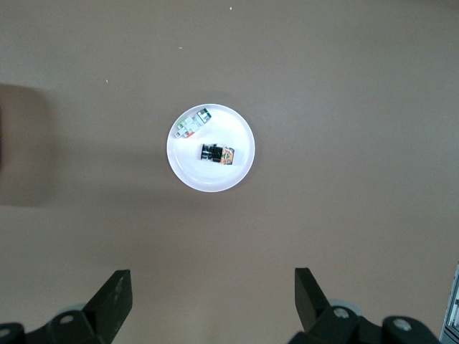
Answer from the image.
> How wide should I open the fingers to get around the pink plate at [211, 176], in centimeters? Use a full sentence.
The pink plate at [211, 176] is roughly 18.5 cm across.
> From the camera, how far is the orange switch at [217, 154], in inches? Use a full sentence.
Seen from the camera, the orange switch at [217, 154] lies at a depth of 22.8 in.
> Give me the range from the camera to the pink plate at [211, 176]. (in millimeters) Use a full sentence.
The depth of the pink plate at [211, 176] is 603 mm.
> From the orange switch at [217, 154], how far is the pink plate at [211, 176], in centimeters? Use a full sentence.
As the crow flies, the orange switch at [217, 154] to the pink plate at [211, 176] is 5.4 cm.
